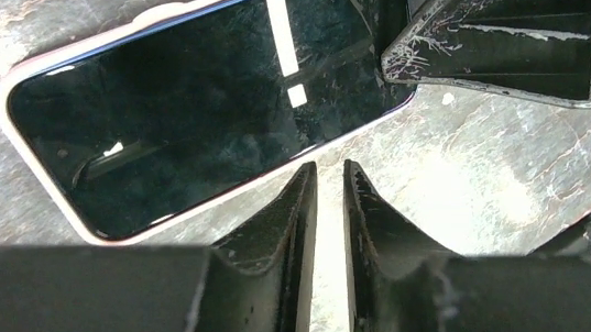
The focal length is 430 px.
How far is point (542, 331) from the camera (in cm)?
3.1
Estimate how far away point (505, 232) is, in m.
0.291
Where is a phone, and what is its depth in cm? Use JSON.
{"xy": [143, 122], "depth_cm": 15.1}
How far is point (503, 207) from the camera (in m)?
0.280
